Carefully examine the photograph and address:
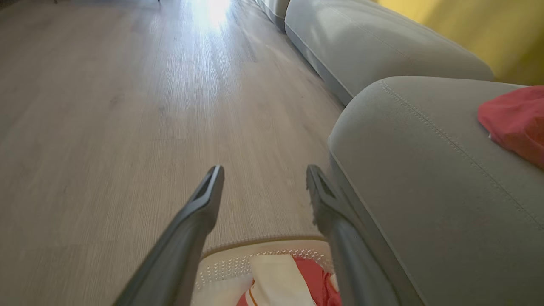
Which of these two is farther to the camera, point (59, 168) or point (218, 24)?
point (218, 24)

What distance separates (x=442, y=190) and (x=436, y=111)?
15.0 centimetres

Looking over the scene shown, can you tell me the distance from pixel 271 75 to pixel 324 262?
0.933m

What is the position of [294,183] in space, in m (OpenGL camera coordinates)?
(0.072, -0.109, -0.628)

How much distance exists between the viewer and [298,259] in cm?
37.5

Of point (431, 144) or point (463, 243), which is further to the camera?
point (431, 144)

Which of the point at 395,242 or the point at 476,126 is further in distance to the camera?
the point at 395,242

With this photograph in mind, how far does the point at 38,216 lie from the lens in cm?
43.9

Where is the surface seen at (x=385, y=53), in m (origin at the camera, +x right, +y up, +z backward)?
(0.401, 0.329, -0.719)

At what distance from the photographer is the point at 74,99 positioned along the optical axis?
718 millimetres

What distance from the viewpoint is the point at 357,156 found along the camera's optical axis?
494mm

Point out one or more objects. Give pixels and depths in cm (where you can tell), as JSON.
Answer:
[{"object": "grey-green seat", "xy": [425, 178], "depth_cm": 35.3}, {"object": "plain red garment", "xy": [514, 119]}]

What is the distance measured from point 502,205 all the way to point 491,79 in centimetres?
87.3

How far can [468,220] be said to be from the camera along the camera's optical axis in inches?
11.61

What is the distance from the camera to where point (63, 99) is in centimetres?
71.1

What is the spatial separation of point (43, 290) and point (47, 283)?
0.042 feet

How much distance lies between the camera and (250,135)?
744mm

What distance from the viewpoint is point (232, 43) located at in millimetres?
1319
